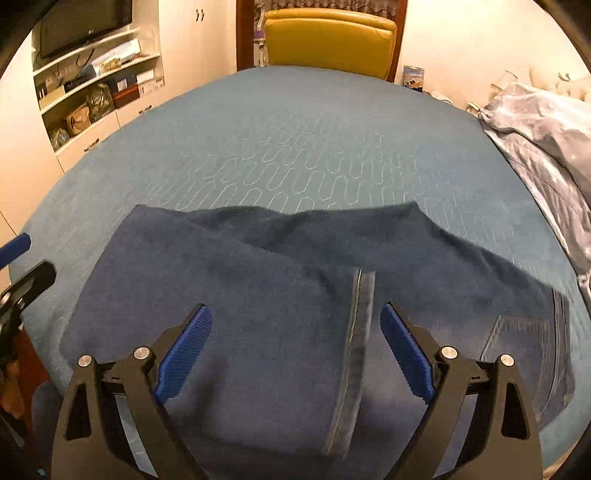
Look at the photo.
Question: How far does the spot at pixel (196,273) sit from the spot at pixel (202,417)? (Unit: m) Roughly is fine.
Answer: Approximately 0.14 metres.

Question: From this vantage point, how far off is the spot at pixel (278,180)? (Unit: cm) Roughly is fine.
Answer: 32 centimetres from the camera.

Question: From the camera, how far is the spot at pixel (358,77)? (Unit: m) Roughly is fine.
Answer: Approximately 1.00 metres.

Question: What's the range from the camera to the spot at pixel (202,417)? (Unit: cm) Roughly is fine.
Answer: Roughly 13 centimetres.

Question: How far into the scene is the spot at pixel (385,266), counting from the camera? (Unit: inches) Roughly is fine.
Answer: Roughly 8 inches.

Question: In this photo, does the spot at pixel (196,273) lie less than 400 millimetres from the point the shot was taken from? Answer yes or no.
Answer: Yes.

